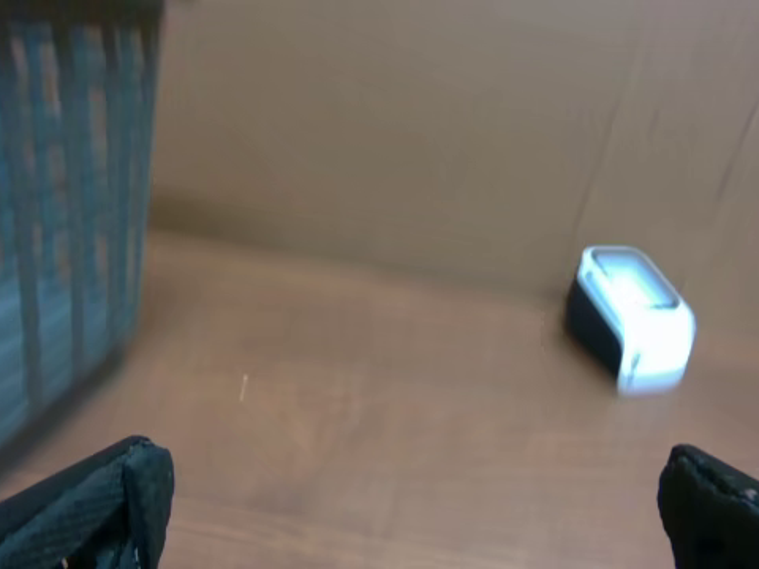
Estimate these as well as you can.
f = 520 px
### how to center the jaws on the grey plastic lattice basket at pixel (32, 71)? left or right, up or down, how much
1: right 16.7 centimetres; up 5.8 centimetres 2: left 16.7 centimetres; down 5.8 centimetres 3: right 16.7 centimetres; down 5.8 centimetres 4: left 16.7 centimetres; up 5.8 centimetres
4

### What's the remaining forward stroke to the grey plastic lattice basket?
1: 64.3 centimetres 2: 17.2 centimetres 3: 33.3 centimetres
2

